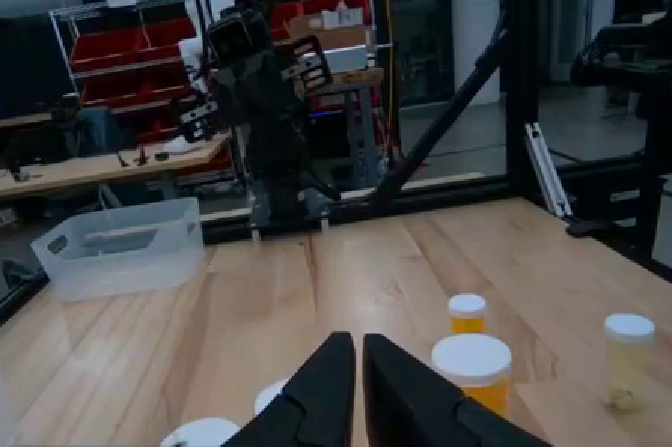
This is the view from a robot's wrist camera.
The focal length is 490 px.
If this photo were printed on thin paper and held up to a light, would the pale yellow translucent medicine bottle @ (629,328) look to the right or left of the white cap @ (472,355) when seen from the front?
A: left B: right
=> B: right
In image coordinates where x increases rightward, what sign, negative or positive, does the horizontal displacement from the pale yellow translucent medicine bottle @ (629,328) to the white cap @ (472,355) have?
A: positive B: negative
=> B: negative
